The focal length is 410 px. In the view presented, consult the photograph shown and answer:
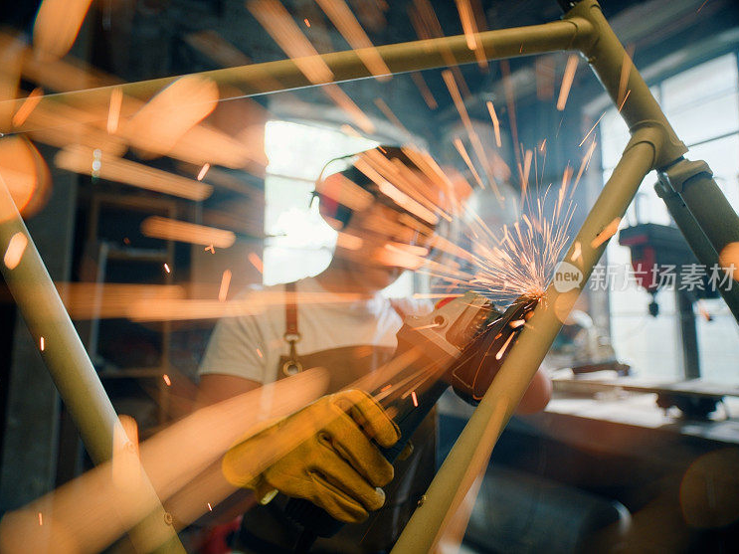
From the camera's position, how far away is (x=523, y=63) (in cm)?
304

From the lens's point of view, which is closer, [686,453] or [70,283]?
[686,453]

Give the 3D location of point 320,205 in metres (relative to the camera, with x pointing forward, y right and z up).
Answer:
(1.08, -0.13, 0.19)

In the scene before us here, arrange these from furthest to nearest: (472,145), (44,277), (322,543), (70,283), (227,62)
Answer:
(472,145) → (227,62) → (70,283) → (322,543) → (44,277)

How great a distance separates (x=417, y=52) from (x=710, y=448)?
1.32m

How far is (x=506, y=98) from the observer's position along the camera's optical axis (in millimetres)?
3526

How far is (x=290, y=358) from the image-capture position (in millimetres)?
953

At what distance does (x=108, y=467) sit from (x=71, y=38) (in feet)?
6.31

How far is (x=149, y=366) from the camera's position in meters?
2.06

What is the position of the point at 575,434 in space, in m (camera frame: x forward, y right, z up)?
(1.51, 0.76, -0.58)

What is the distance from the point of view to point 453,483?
0.32m

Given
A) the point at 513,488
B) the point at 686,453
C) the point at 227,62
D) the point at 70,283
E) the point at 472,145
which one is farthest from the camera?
the point at 472,145

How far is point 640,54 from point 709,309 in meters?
1.62

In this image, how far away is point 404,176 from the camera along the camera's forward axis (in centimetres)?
102

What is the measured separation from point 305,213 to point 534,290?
9.93ft

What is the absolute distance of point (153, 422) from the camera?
2037 millimetres

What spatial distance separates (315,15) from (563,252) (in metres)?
2.53

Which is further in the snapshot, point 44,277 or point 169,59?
point 169,59

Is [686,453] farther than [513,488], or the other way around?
[513,488]

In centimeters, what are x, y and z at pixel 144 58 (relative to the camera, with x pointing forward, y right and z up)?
(252, -136, 133)

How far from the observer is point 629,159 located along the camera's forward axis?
17.7 inches

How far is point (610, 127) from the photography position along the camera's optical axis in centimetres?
300

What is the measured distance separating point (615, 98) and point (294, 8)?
10.2ft
